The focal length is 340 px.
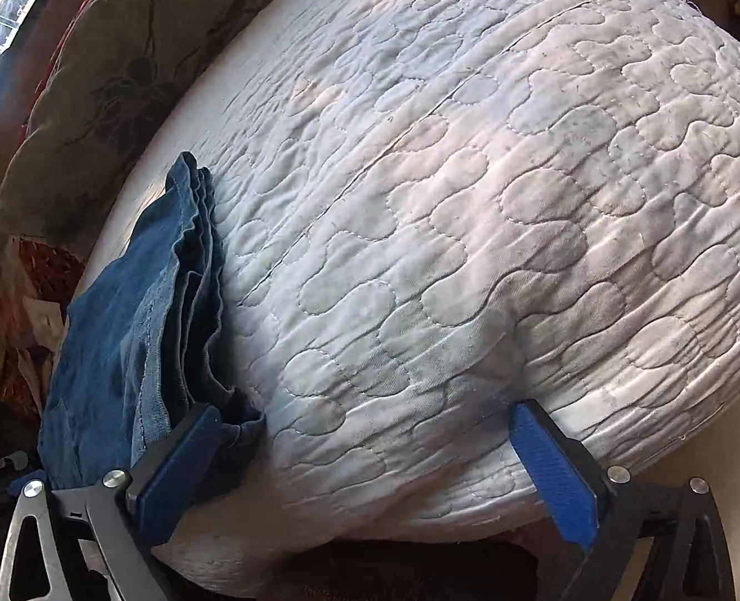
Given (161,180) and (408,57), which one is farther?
(161,180)

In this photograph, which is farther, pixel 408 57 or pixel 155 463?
pixel 408 57

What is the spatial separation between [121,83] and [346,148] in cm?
46.6

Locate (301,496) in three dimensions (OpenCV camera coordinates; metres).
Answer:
(-0.024, 0.070, 0.107)

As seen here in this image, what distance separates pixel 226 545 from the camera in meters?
0.114

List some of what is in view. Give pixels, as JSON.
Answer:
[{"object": "folded pants", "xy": [144, 323]}]

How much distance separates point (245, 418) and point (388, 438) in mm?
55

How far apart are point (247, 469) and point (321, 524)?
35mm

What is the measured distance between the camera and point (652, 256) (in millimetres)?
65

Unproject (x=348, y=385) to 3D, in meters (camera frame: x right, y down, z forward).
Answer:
(-0.006, 0.026, 0.101)

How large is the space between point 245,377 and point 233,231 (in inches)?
3.07

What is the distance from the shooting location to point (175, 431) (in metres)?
0.079

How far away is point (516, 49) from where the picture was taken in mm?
100

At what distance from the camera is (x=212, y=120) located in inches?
9.80

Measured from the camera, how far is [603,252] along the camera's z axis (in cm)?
7.3

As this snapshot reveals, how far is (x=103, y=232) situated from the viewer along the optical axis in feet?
1.434

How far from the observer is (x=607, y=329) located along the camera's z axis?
0.242ft

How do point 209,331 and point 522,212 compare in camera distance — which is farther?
point 209,331
